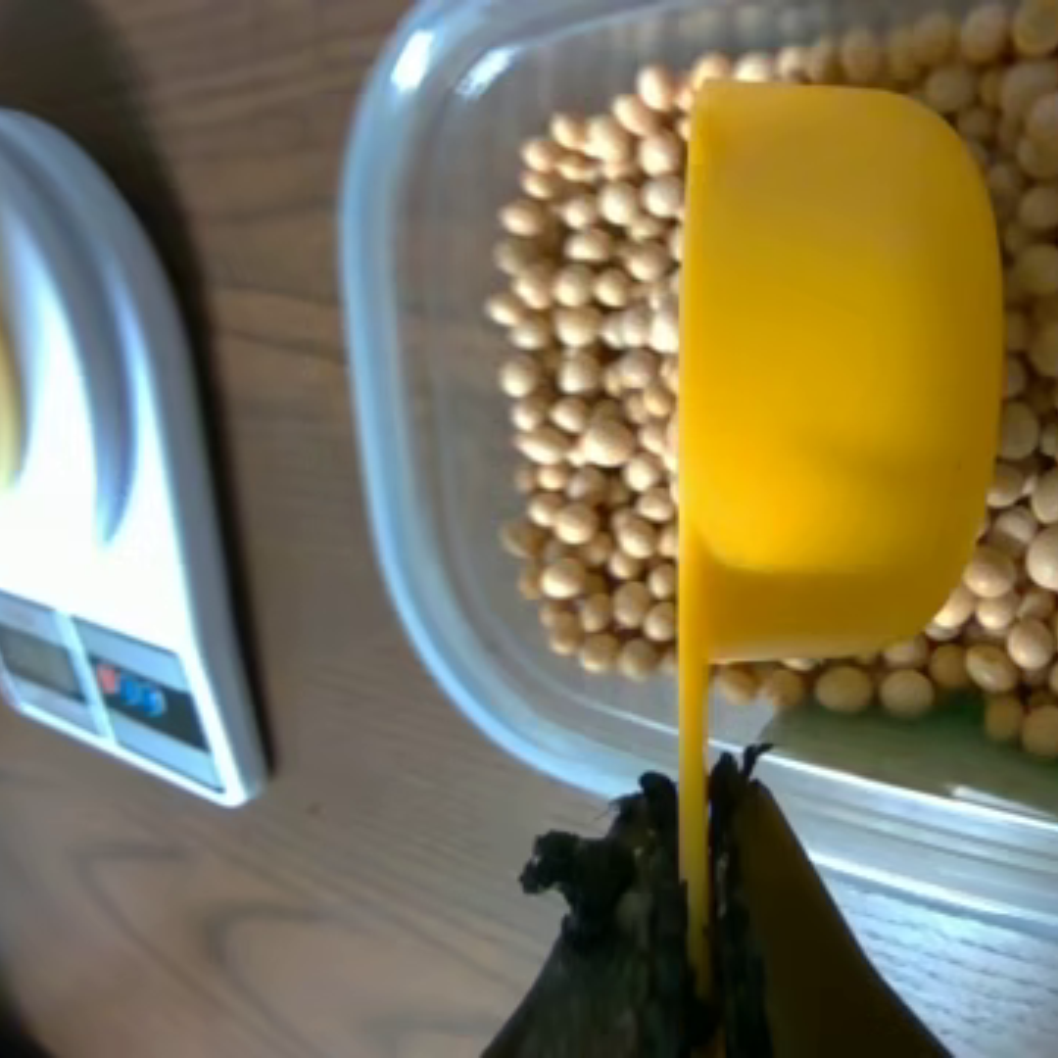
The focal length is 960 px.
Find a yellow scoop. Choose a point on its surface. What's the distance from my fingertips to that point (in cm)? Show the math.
Where the fingertips would meet: at (668, 874), depth ≈ 9.5 cm
Yellow scoop: at (839, 304), depth ≈ 9.1 cm
Ahead = object depth - fingertip depth = 9.1 - 9.5 = -0.4 cm
Right of the fingertips ≈ 1.6 cm
Down from the fingertips ≈ -5.6 cm
Straight-line distance = √(ahead² + right² + down²) = √((-0.4)² + 1.6² + (-5.6)²) = 5.8 cm
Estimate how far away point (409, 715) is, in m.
0.279
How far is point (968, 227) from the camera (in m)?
0.096
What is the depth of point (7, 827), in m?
0.465
